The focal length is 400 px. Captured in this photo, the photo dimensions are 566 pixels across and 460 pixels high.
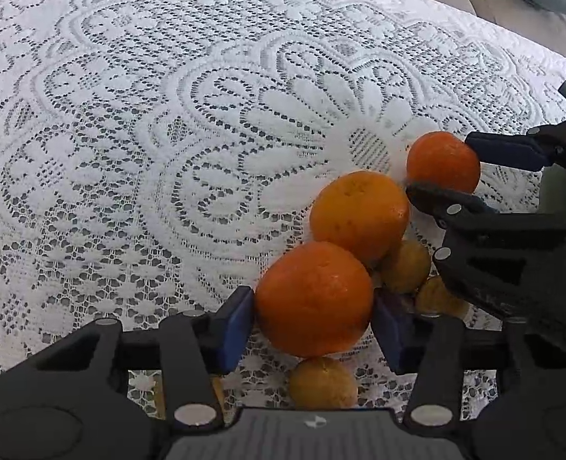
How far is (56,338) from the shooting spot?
0.143 m

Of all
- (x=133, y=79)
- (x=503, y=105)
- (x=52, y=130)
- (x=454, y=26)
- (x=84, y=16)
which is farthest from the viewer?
(x=454, y=26)

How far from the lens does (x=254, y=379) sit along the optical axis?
0.507 feet

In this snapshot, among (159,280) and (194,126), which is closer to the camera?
(159,280)

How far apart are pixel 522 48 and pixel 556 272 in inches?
17.70

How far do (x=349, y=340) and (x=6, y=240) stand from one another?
157mm

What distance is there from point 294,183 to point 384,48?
0.178m

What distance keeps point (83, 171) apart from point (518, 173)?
29.0 cm

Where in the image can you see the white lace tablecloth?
(96, 111)

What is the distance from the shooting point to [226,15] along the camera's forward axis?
28.0cm

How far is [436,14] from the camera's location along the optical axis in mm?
381

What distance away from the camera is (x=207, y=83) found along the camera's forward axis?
9.22 inches

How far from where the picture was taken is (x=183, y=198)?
0.189 metres

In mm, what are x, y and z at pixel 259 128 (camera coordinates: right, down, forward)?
(-14, -57, 223)

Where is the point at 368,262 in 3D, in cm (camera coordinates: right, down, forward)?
(3.7, 1.4, 17.3)

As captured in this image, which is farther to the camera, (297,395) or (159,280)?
(159,280)

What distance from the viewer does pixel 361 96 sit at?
25.9 cm

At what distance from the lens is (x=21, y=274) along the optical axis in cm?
15.0
